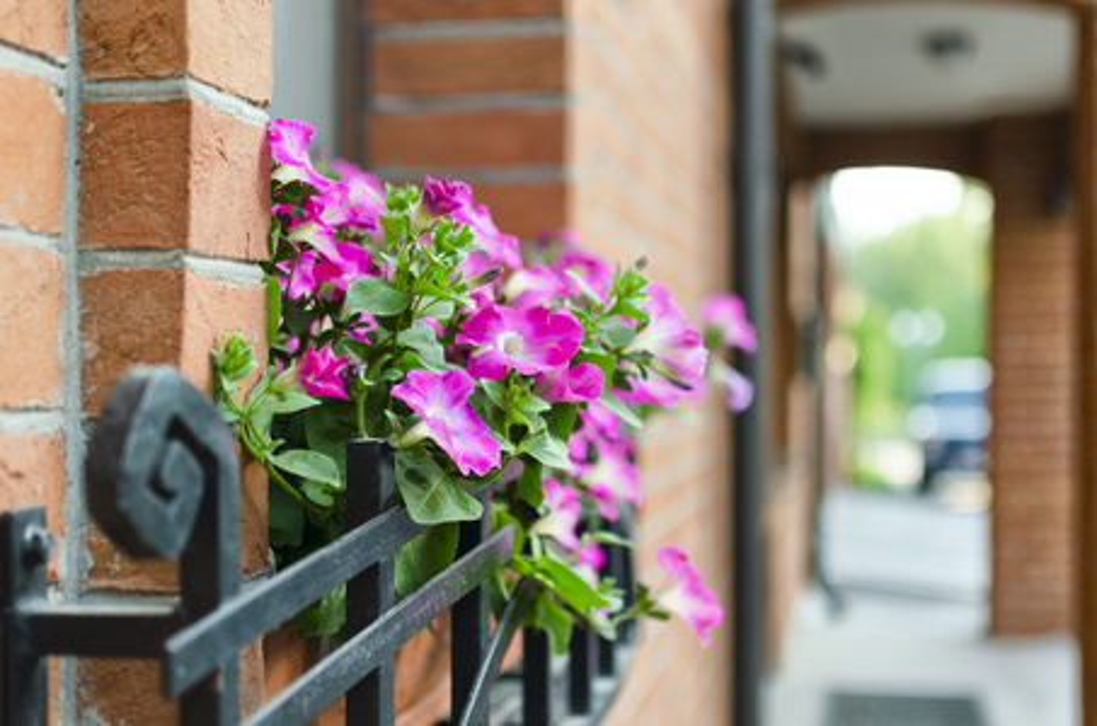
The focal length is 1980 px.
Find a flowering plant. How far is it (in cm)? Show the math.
Position in the image: (461, 383)
Edge pixels: (272, 257), (722, 611)
Apparent size = sqrt((722 - 272)^2 + (611 - 257)^2) = 573 px
Actual size: about 31.8 cm
Distance = focal length * actual size / apparent size = 1980 * 31.8 / 573 = 109.9 cm
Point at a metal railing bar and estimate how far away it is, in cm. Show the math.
Position in the image: (279, 598)
Edge pixels: (165, 671), (410, 519)
Apparent size = sqrt((410 - 165)^2 + (671 - 519)^2) = 288 px
Actual size: about 12.7 cm
Distance = focal length * actual size / apparent size = 1980 * 12.7 / 288 = 87.3 cm
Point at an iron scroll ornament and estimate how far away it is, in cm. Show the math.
Position in the image: (158, 463)
Edge pixels: (148, 557), (168, 366)
Apparent size = sqrt((168 - 148)^2 + (557 - 366)^2) = 192 px
Actual size: about 7.8 cm
Distance = focal length * actual size / apparent size = 1980 * 7.8 / 192 = 80.4 cm
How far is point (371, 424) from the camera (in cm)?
107.2
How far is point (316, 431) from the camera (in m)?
1.067
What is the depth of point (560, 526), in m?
1.264
